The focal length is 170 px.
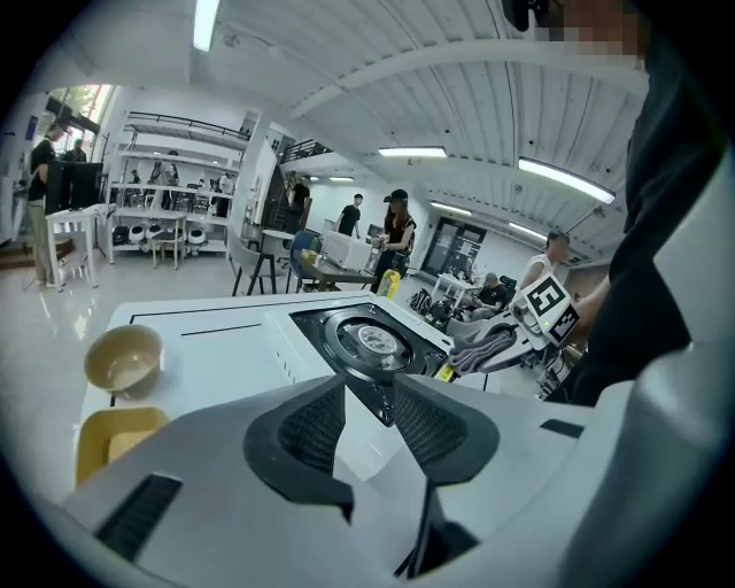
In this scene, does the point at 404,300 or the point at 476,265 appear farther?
the point at 476,265

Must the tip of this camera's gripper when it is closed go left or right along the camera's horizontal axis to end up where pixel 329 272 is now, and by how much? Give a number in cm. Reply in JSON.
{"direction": "left", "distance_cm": 31.5}

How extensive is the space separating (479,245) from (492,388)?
19.050 ft

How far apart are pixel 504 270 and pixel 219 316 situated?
257.81 inches

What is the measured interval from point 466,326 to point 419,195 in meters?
4.703

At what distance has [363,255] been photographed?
161.0 cm

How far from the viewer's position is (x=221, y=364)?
21.8 cm

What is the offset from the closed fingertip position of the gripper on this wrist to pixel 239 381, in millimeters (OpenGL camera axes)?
(-204, -85, -100)

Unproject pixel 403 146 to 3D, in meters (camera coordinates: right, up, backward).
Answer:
(0.573, 2.385, -2.338)

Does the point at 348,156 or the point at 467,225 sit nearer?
the point at 348,156

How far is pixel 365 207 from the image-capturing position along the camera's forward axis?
5060mm

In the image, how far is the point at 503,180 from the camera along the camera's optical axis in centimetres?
257.6

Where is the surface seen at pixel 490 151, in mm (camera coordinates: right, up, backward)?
(1963, 2257, -1980)

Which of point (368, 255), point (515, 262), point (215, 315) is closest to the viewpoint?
point (215, 315)

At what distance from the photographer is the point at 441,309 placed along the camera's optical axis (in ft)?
9.072

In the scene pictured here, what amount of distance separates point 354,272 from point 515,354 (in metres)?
1.450

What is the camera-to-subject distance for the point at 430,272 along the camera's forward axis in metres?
5.773

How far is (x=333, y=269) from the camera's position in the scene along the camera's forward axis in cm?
146.1

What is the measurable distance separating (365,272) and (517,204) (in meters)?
4.358

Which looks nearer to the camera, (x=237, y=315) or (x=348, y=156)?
(x=237, y=315)

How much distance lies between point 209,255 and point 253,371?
128.96 inches

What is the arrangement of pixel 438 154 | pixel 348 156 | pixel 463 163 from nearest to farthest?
pixel 438 154, pixel 463 163, pixel 348 156

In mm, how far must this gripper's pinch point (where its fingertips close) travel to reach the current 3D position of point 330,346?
161

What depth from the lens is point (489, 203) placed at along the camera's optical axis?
155.77 inches

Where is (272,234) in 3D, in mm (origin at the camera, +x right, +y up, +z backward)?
(-1254, 736, -2040)

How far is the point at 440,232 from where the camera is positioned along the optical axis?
17.726 ft

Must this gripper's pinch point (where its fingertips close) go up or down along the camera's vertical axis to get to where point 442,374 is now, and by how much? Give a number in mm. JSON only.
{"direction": "down", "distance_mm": 92}
